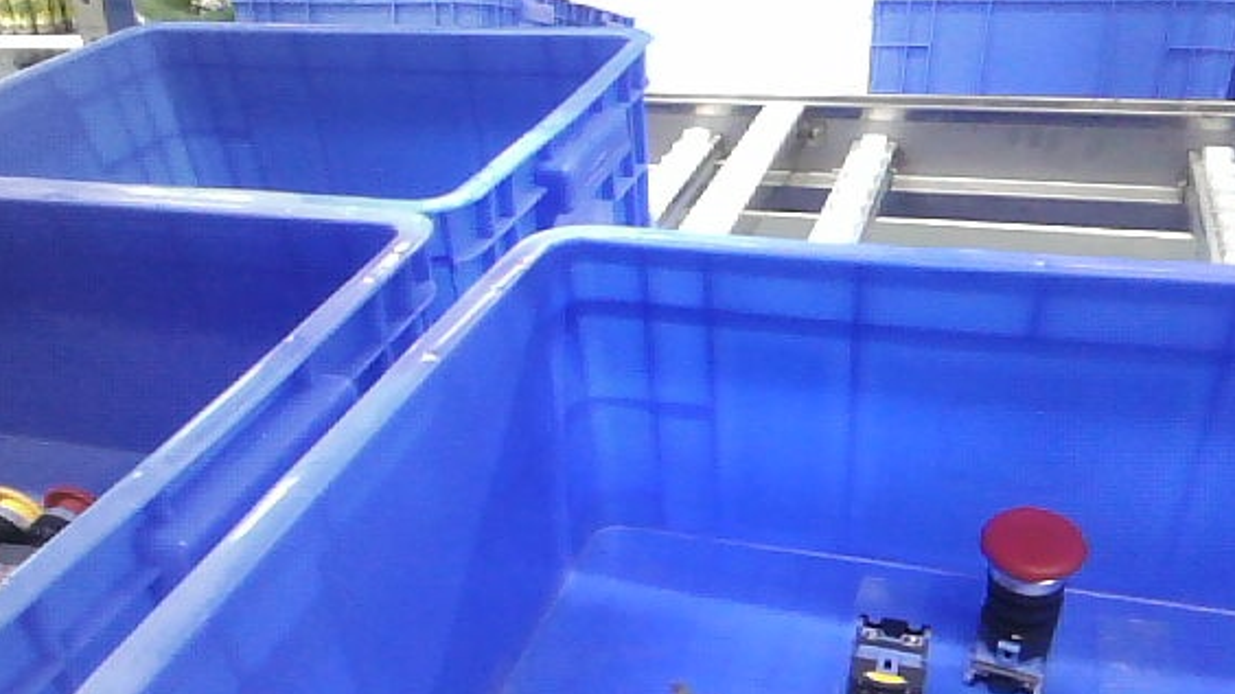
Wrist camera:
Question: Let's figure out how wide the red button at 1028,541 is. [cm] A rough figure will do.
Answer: 4cm

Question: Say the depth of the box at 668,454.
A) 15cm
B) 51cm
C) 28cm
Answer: B) 51cm

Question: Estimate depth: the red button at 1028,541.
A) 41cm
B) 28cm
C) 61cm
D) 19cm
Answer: A) 41cm

